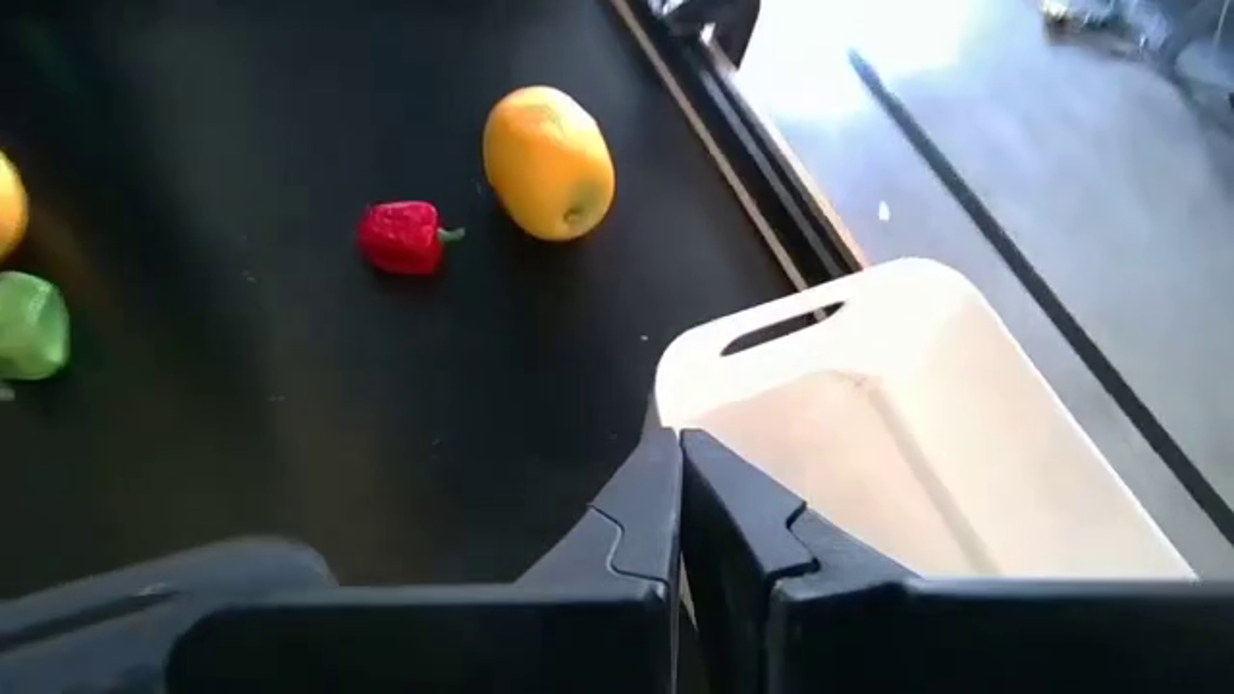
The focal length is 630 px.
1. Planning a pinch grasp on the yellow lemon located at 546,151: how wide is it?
5.4 centimetres
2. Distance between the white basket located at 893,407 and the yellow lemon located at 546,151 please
19.4 centimetres
